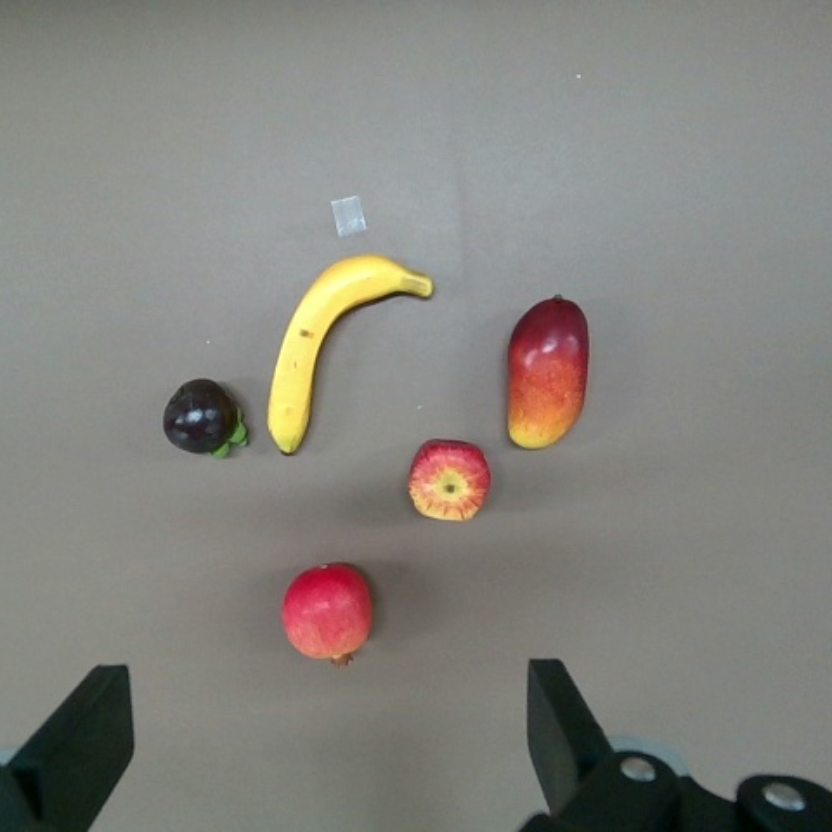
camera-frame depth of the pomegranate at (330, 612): 54.5 cm
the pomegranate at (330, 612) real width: 7.7 cm
